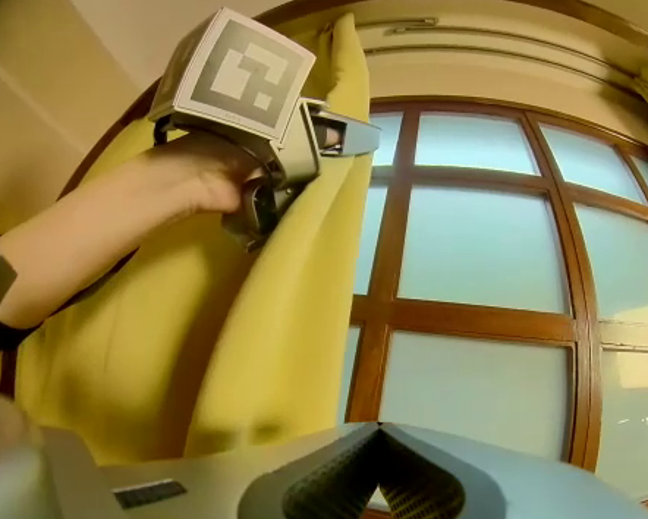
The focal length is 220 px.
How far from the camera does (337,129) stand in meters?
0.178

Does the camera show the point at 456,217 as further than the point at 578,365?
Yes

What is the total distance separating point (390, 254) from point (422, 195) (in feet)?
0.414

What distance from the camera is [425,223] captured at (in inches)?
12.34

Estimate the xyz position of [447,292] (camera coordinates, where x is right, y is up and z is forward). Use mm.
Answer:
(156, -38, 247)

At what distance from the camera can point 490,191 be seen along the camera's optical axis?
297 millimetres

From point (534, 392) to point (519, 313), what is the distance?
98 millimetres

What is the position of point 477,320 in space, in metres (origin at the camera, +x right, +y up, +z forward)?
(0.180, -0.068, 0.211)

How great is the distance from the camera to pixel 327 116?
0.162 meters

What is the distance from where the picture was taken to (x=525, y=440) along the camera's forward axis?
0.119 m

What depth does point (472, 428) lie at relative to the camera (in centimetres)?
15.5

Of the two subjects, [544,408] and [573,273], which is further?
[573,273]

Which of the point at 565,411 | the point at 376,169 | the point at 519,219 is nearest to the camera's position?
the point at 565,411

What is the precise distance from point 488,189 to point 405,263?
0.653 feet

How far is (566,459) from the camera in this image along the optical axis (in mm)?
79

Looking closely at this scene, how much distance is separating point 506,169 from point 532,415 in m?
0.399

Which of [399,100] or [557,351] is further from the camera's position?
[399,100]

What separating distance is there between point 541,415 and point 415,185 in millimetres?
388

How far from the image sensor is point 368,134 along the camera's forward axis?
195 millimetres

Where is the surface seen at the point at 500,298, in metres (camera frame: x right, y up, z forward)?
(0.216, -0.041, 0.213)

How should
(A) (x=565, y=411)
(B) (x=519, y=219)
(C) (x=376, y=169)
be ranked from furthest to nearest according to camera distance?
1. (C) (x=376, y=169)
2. (B) (x=519, y=219)
3. (A) (x=565, y=411)

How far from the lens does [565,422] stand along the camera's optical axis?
0.103m

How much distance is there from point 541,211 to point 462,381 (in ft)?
0.968
